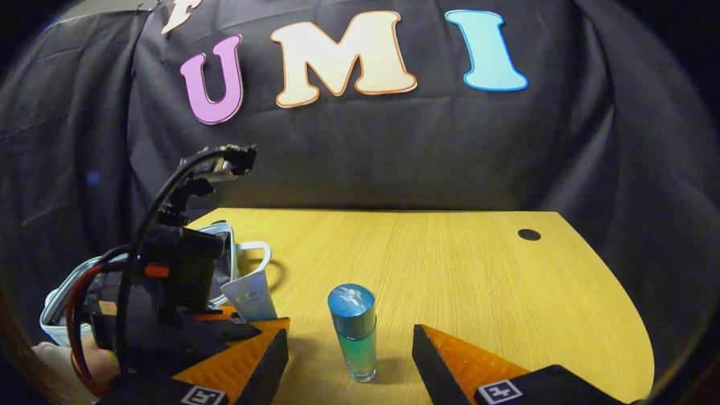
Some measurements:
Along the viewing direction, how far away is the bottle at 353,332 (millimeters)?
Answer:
~173mm
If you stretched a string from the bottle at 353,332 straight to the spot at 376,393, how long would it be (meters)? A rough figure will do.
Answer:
~0.14m
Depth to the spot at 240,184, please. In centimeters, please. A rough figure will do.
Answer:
~80cm
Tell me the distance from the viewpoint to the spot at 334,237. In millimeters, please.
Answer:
~600mm
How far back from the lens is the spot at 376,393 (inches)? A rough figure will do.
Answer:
~8in
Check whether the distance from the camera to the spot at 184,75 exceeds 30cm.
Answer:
Yes
